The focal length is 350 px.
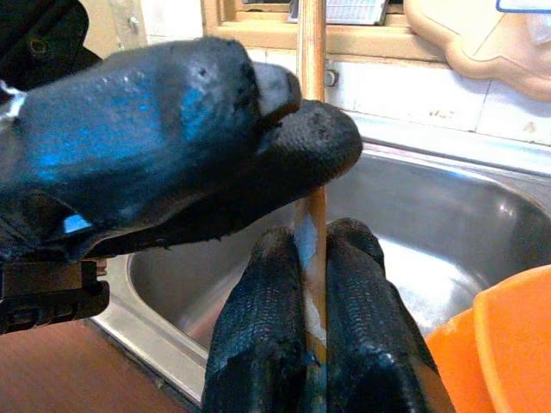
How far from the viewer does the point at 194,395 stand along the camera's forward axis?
0.632 feet

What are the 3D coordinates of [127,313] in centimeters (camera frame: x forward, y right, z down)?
(24.5, -10.4, 7.8)

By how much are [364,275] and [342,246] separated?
0.038 ft

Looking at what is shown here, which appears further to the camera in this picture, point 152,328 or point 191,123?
point 152,328

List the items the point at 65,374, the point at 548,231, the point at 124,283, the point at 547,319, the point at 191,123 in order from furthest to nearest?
the point at 548,231
the point at 124,283
the point at 65,374
the point at 547,319
the point at 191,123

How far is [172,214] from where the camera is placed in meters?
0.062

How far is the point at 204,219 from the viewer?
0.070 meters

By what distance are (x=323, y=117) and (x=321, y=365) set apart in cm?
4.6

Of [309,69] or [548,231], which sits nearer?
[309,69]

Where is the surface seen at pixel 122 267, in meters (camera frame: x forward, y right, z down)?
(0.294, -0.129, 0.054)

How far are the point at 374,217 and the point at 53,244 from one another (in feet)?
1.597

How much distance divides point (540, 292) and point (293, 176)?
18.3 centimetres

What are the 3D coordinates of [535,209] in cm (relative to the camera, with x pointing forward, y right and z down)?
(36.9, 27.7, 0.6)

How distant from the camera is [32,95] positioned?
55 millimetres

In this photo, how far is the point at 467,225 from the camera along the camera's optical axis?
1.446 feet

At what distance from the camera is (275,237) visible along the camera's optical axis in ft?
0.288

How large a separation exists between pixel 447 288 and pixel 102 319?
41.3cm

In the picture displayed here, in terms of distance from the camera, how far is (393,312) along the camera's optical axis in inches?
2.47

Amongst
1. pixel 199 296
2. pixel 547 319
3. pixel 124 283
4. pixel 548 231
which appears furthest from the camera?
pixel 199 296

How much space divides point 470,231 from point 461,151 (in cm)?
10.9

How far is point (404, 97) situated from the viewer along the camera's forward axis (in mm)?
521

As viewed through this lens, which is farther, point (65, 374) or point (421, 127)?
point (421, 127)

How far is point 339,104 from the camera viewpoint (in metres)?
0.585
